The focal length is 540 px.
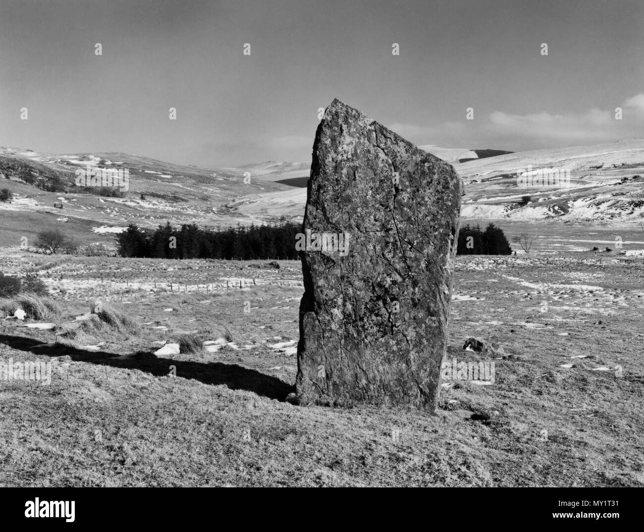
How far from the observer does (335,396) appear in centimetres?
782

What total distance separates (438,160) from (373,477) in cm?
441

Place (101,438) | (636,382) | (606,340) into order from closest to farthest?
(101,438)
(636,382)
(606,340)

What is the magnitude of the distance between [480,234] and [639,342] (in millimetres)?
46702

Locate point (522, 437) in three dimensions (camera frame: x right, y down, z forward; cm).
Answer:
(251, 214, 680)

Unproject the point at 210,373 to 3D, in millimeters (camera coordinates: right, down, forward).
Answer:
(-1893, 1834, 9250)

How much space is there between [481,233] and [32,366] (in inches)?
2163

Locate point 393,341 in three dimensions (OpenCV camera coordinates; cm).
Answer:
(101, 107, 770)

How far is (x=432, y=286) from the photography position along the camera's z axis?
7.64 metres

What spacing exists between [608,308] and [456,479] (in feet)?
53.2

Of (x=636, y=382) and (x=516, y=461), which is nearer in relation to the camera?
(x=516, y=461)

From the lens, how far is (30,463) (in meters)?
5.16

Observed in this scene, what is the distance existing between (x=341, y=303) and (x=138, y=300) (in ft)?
46.1

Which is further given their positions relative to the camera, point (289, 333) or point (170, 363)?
point (289, 333)

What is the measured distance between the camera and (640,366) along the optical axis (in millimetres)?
10523

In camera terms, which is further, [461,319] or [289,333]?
[461,319]

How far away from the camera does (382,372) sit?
304 inches

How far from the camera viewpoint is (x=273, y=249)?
170 ft

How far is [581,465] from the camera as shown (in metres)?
5.91

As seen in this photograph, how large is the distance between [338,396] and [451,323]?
8.95 meters

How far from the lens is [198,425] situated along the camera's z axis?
6.45 metres

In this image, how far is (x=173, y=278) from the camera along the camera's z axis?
28453 mm

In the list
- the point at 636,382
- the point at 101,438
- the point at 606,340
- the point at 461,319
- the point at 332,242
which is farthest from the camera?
the point at 461,319
